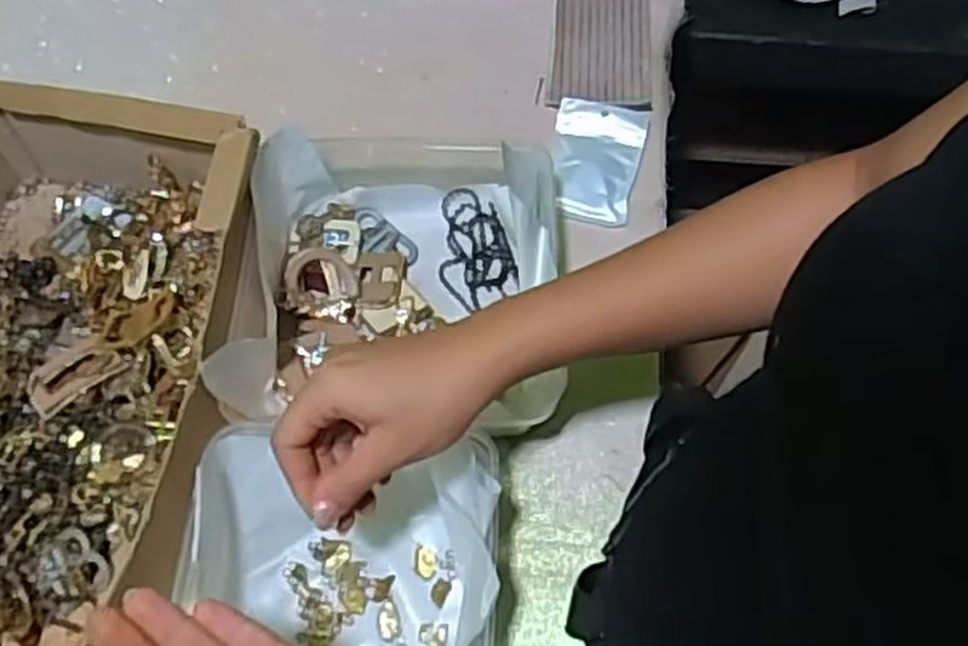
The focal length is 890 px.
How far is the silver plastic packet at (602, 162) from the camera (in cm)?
66.3
